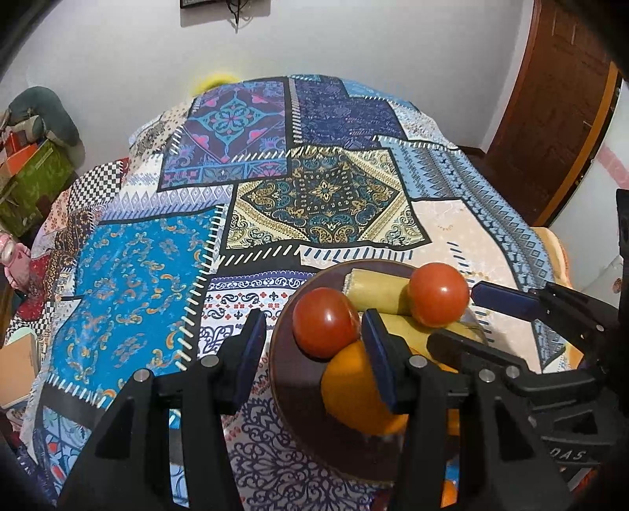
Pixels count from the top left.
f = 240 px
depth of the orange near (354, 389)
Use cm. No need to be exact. Its depth is about 11 centimeters.
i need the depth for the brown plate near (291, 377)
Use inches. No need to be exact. Approximately 6 inches.
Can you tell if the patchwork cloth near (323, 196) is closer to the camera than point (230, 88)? yes
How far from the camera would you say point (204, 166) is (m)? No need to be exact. I'd say 0.31 meters.
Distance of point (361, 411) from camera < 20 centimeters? yes
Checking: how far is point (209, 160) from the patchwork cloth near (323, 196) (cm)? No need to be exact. approx 18 centimeters
